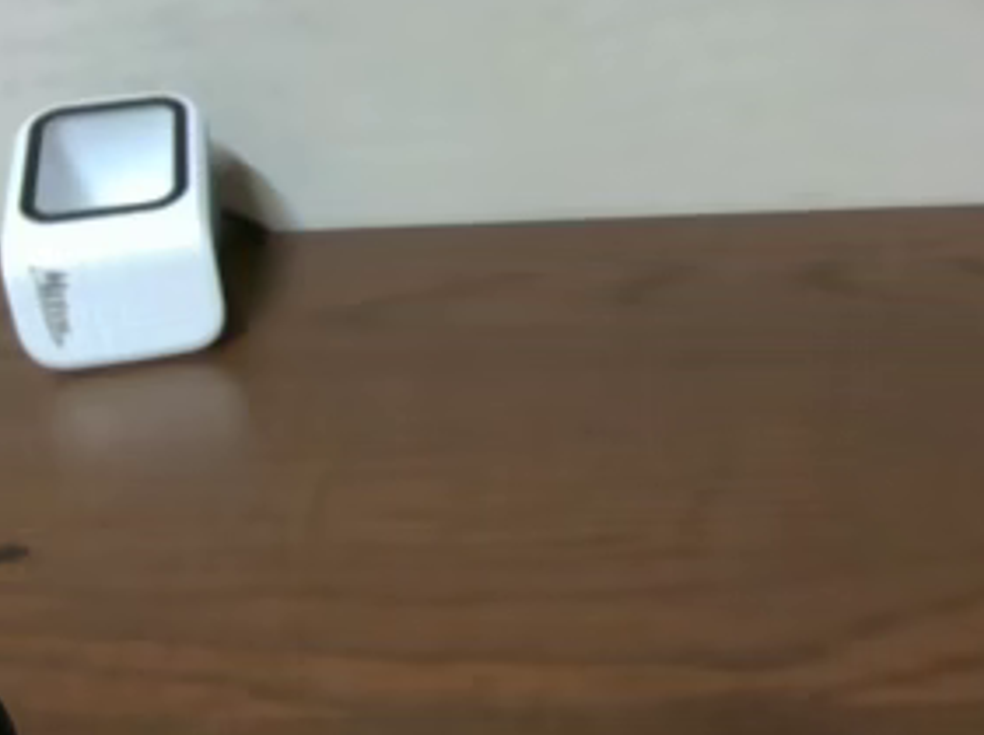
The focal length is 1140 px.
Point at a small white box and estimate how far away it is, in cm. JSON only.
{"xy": [113, 215], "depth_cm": 47.7}
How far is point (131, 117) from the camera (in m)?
0.524
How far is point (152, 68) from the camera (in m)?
0.571
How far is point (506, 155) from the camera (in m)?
0.590
